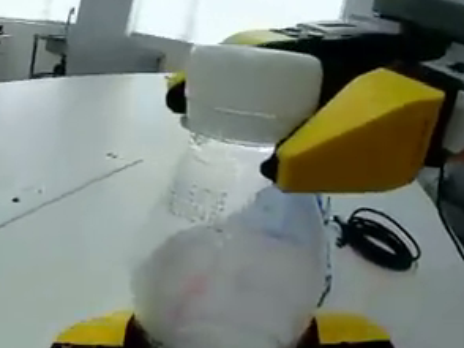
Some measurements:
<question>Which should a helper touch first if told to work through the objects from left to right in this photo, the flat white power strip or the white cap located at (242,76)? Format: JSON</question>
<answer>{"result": "the flat white power strip"}</answer>
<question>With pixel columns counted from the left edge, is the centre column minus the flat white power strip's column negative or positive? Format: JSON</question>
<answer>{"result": "positive"}</answer>
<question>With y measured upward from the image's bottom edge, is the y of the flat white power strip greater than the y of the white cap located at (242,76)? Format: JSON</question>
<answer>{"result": "no"}</answer>
